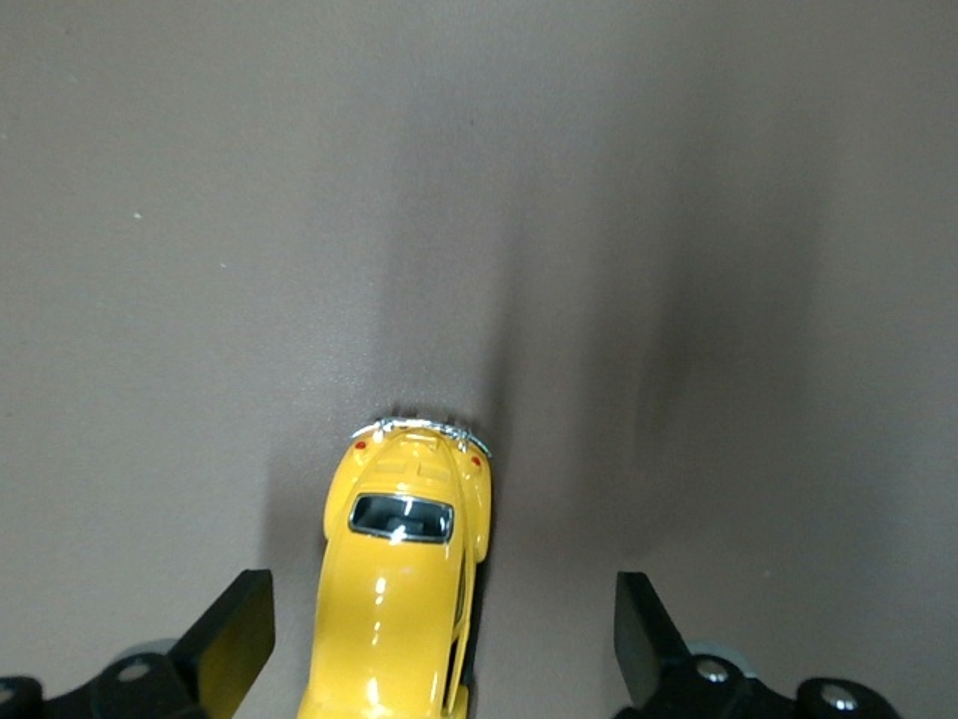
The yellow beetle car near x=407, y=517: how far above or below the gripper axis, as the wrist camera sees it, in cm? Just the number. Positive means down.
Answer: -2.6
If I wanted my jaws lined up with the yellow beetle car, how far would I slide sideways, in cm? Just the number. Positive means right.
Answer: -0.9
